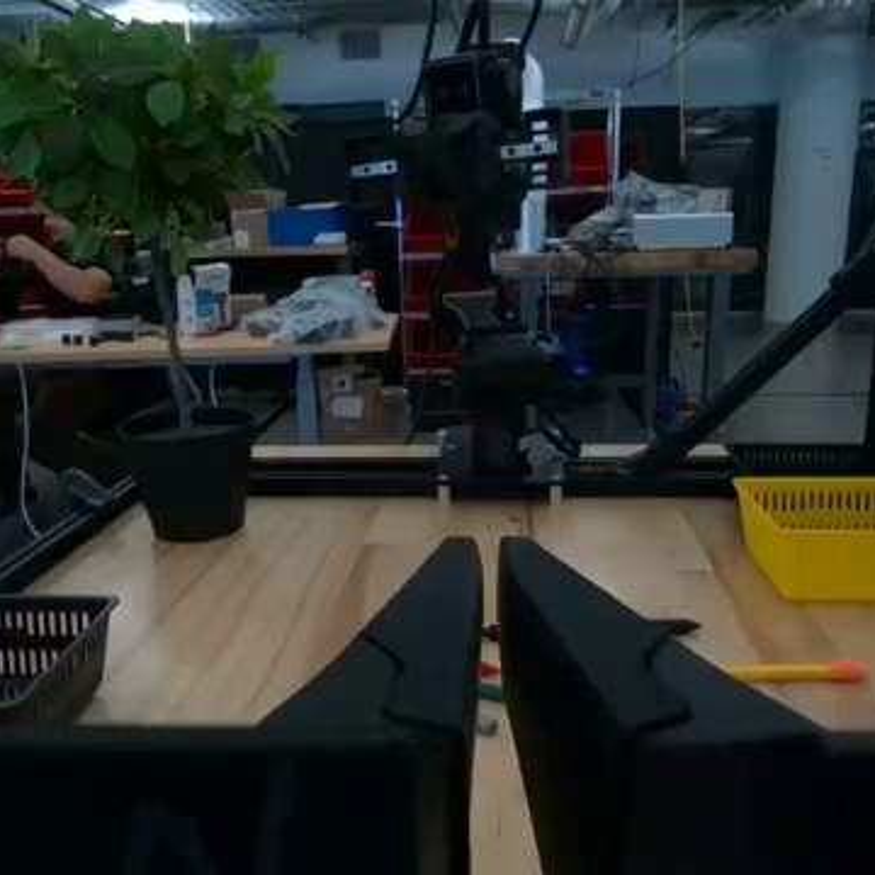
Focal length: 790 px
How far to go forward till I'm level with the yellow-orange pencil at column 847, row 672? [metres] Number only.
0.28
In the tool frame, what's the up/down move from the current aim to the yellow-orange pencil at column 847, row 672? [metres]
down by 0.22
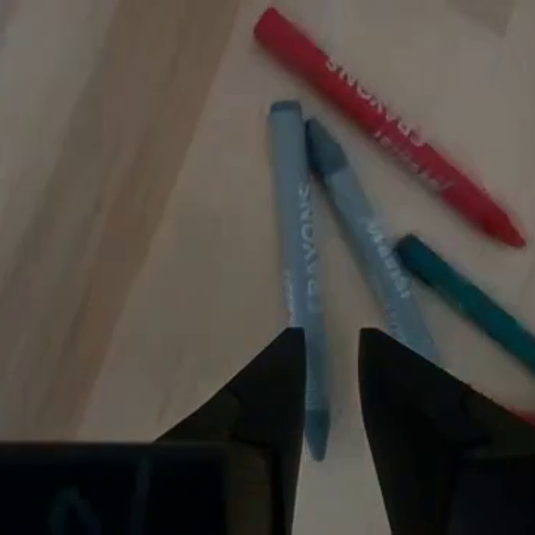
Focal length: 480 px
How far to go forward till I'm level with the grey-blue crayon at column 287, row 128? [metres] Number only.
0.02
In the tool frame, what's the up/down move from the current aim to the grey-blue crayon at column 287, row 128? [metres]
up by 0.05
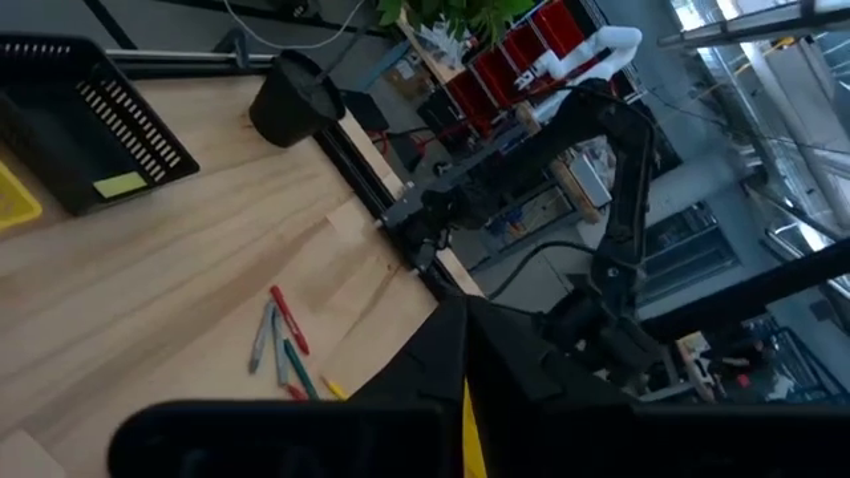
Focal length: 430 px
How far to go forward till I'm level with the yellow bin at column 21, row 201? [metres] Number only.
0.18
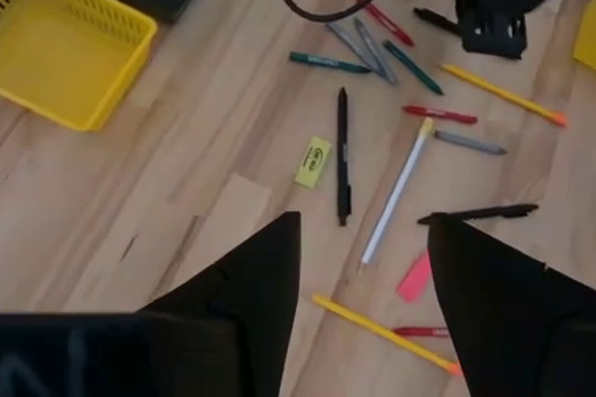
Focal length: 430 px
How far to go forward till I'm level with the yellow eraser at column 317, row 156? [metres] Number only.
0.31
